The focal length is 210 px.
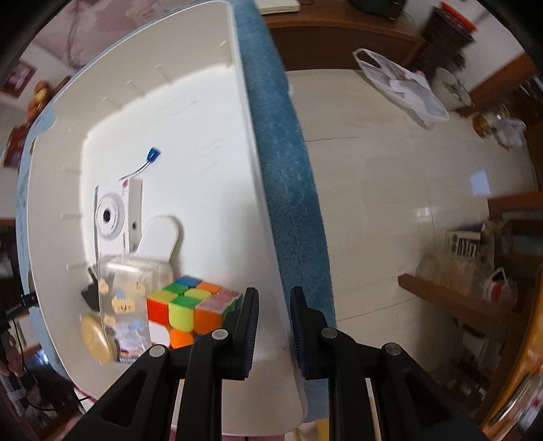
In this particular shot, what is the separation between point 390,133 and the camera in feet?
2.64

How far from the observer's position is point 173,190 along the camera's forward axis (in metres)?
0.17

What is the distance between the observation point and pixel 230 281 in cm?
16.8

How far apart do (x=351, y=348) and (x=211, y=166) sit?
164 millimetres

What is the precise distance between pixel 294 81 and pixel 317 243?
1002 millimetres

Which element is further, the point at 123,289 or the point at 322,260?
the point at 322,260

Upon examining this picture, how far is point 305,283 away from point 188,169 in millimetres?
140

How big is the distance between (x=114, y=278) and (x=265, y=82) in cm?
21.3

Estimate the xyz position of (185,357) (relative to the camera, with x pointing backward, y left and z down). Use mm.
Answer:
(-70, 36, 48)

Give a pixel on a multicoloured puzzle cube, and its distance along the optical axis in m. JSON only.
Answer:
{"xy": [190, 308], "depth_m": 0.115}

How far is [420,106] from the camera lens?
0.70m

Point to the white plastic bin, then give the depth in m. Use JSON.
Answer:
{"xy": [190, 112], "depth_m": 0.163}

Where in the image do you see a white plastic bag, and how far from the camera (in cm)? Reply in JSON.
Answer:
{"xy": [404, 85], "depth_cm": 69.5}

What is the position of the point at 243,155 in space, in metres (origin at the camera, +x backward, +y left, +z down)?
(-0.161, 0.026, -0.069)

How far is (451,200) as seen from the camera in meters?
0.81

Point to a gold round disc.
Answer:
(95,336)

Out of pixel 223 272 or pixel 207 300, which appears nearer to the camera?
pixel 207 300

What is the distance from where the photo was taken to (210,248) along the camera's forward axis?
6.64 inches

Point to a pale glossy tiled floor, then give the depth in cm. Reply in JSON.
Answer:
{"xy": [390, 176], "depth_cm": 81.6}

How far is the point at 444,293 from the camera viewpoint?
0.53 m

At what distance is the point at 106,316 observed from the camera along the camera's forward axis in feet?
0.36

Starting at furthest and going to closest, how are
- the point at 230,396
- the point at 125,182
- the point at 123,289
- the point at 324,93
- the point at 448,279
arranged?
the point at 324,93 → the point at 448,279 → the point at 230,396 → the point at 125,182 → the point at 123,289
